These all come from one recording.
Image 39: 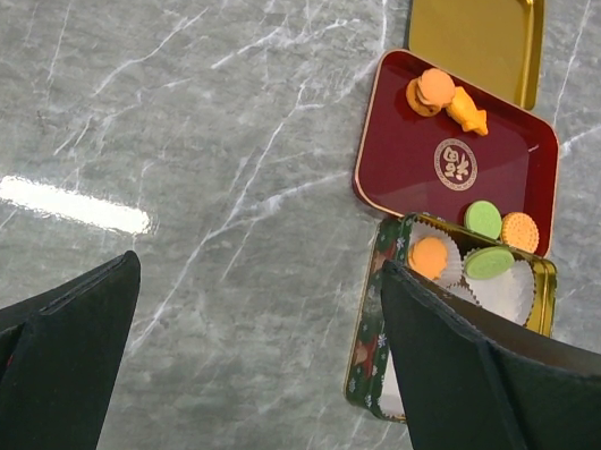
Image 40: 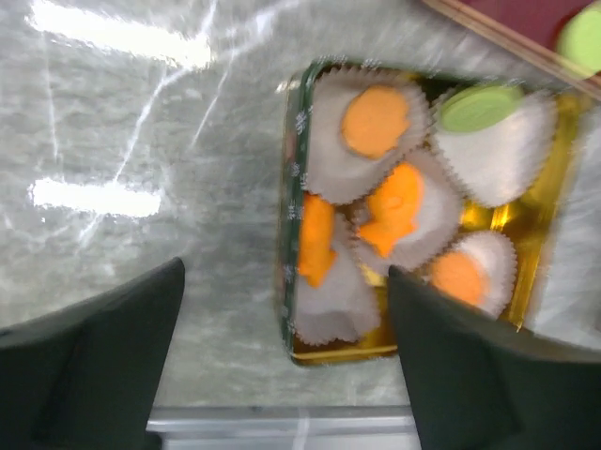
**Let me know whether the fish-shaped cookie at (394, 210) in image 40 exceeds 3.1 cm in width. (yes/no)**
Yes.

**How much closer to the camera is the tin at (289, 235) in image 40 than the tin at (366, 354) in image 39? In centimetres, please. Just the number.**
17.2

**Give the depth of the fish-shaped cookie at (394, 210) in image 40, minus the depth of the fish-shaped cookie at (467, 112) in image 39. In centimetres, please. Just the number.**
-22.0

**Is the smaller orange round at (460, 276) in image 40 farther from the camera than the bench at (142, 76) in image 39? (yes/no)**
No.

